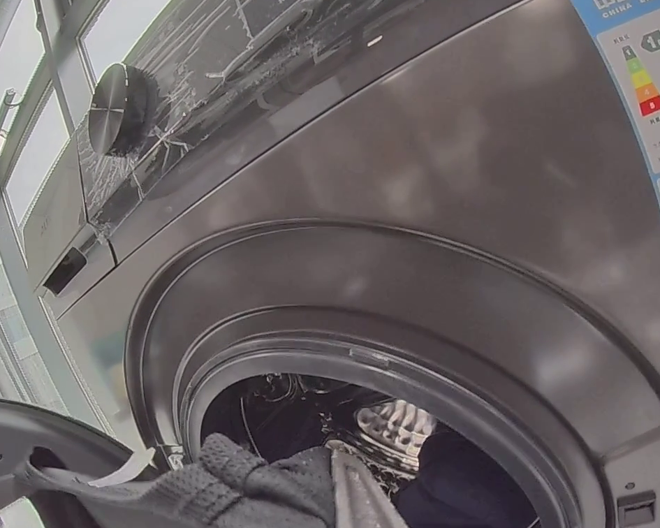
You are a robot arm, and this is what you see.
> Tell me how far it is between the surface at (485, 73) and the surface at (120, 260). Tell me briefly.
25.7 centimetres or so.
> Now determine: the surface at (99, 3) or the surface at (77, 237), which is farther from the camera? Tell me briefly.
The surface at (99, 3) is deeper.
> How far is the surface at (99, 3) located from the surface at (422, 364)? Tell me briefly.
Around 180.1 centimetres, point to point.
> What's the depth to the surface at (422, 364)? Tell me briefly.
17.1 centimetres.
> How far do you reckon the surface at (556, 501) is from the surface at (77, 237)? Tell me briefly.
About 37.0 centimetres apart.
